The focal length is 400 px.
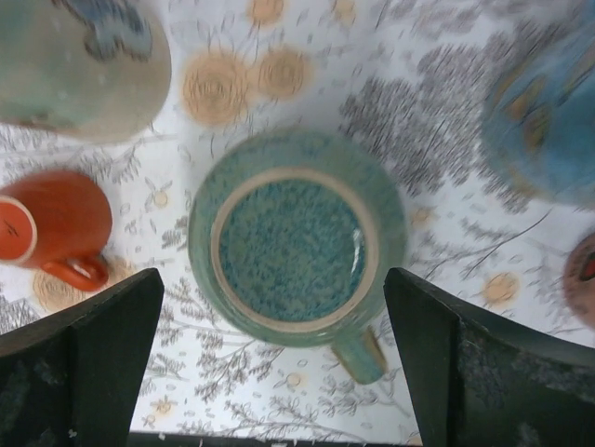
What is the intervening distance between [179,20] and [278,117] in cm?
8.3

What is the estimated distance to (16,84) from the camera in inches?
5.57

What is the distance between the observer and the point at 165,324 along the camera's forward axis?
0.269 meters

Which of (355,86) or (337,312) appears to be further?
(355,86)

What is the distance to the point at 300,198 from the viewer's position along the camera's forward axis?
0.168m

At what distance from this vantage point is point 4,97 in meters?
0.143

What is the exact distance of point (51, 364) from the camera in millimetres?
74

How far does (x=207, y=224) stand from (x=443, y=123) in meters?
0.154

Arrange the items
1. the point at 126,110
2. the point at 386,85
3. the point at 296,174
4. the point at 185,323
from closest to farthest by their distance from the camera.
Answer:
the point at 296,174 < the point at 126,110 < the point at 386,85 < the point at 185,323

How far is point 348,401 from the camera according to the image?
0.270 meters

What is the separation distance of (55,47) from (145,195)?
120mm

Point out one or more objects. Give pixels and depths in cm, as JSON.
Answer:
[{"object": "teal mug", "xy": [296, 251], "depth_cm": 17.1}, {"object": "tall beige mug", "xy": [26, 56], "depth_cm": 13.7}, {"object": "small orange mug", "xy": [40, 228], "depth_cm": 20.8}]

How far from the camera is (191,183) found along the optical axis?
254mm

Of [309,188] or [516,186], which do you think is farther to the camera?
[516,186]

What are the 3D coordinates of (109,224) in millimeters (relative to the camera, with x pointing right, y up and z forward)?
(-124, -1, 257)

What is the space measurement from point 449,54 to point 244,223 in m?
0.160

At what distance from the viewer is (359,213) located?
6.64 inches

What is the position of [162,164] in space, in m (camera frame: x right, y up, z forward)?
(-0.087, 0.038, 0.253)
